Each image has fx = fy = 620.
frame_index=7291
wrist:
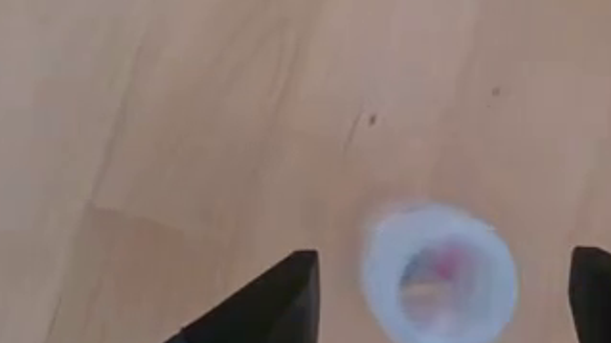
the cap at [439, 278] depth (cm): 18.4
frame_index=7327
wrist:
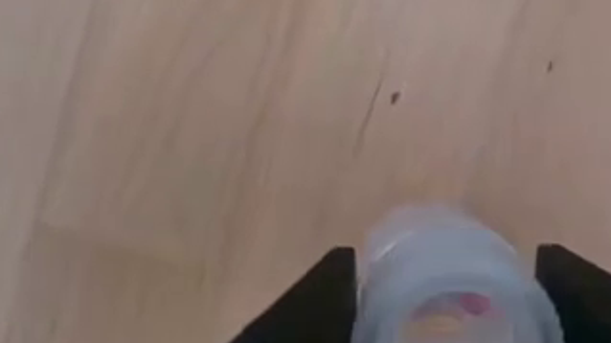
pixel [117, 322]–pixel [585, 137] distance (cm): 12.0
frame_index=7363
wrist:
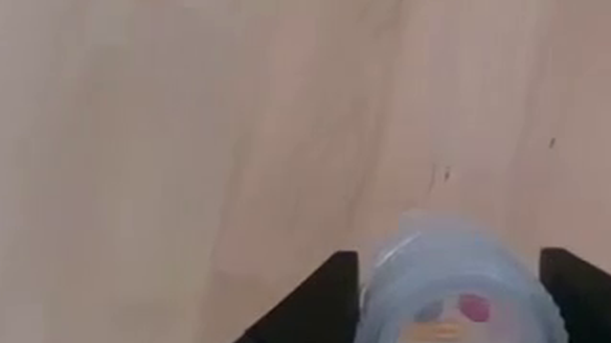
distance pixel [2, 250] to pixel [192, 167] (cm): 7.2
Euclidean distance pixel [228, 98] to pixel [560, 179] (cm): 11.8
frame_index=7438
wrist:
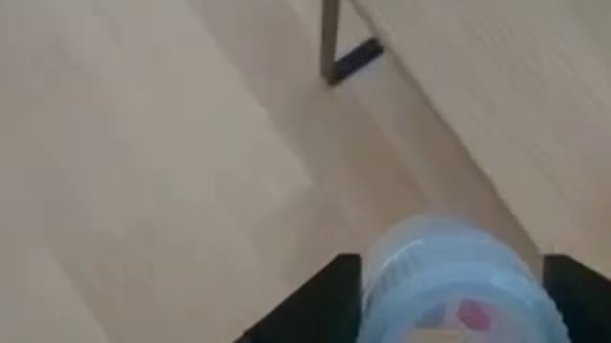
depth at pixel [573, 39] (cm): 22.0
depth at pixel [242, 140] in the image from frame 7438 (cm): 37.0
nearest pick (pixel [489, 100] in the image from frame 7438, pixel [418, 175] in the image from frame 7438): pixel [489, 100] in the image from frame 7438
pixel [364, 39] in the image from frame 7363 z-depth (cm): 21.3
